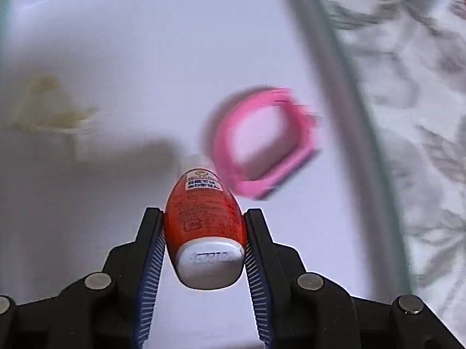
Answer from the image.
What's the minimum gripper opening that fits around the orange glue bottle in millimeters? A rough figure will do.
27 mm.

Depth to the orange glue bottle, please. Answer in millimeters. A rough figure will do.
100 mm.

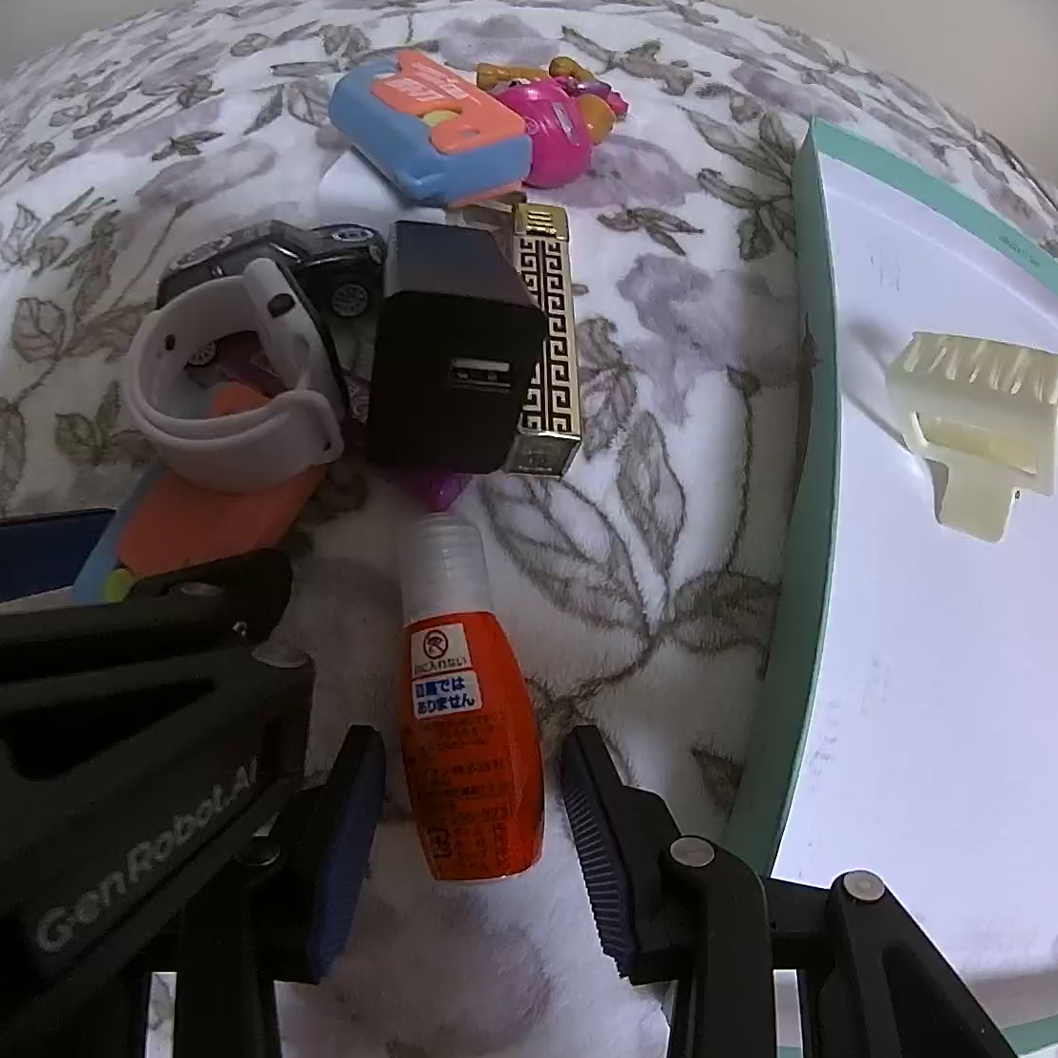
Depth to the gold patterned lighter, please. Answer in millimeters. A rough figure will do.
101 mm.

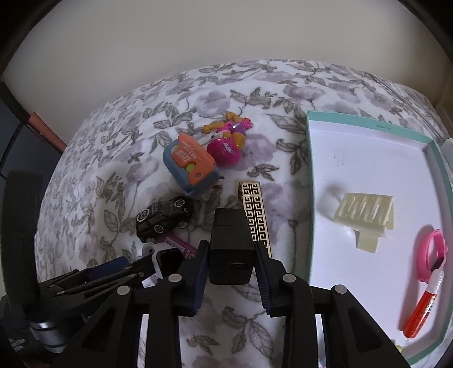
Depth to the black USB charger block, please. Answer in millimeters. A rough figure will do.
104 mm.

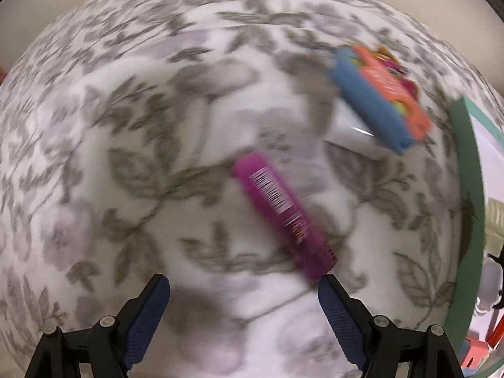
Depth to the magenta lighter, please. Answer in millimeters. A rough figure will do.
111 mm.

